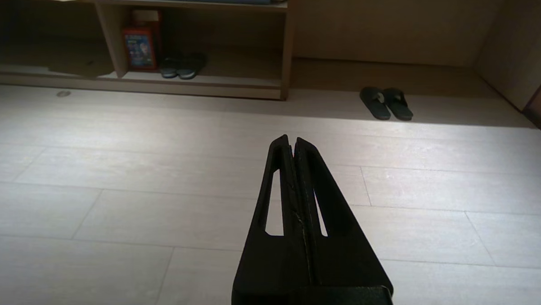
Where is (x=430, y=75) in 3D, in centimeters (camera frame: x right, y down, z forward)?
(94.0, -45.3, 170.8)

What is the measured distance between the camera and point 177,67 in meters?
1.44

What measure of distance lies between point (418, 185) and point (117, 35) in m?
1.44

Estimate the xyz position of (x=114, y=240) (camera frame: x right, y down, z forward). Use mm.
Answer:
(-446, 250, 822)

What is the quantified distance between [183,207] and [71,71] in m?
1.05

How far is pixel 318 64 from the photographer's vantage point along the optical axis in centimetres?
176.3

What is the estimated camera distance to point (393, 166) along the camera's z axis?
1.11m

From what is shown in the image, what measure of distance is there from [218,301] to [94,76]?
1251mm

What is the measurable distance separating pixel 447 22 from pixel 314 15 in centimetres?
76.5

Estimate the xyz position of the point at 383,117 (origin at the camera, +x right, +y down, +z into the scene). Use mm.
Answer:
(526, -160, 1352)

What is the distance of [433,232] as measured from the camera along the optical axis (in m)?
0.89

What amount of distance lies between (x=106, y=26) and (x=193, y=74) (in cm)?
40.7

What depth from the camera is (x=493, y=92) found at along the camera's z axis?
1.59m

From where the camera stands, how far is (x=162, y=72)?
1417 mm

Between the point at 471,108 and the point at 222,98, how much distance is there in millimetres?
1252

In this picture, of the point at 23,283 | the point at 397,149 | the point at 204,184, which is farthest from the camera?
the point at 397,149

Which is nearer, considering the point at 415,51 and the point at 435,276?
the point at 435,276

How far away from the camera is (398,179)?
1.06 m

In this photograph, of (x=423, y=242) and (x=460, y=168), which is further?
(x=460, y=168)

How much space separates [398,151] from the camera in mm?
1181

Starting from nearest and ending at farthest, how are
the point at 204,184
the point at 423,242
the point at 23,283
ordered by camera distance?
the point at 23,283, the point at 423,242, the point at 204,184

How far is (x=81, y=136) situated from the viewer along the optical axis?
1171 mm

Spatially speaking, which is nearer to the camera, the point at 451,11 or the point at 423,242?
the point at 423,242
